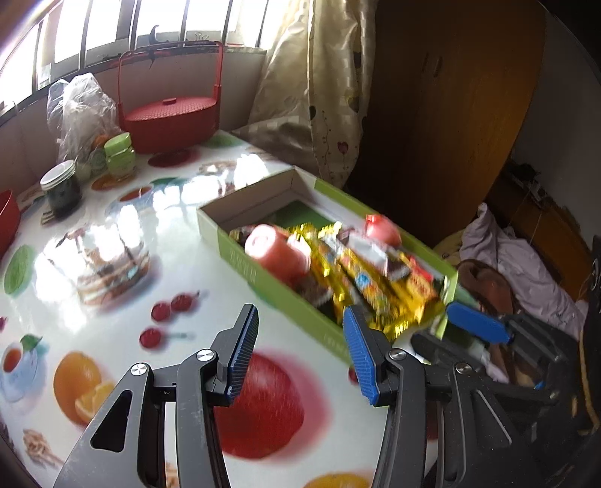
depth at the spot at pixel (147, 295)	172 millimetres
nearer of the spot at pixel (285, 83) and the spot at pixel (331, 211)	the spot at pixel (331, 211)
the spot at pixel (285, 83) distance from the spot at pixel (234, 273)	694 millimetres
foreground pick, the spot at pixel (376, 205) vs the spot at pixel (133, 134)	the spot at pixel (133, 134)
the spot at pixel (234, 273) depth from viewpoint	207 millimetres
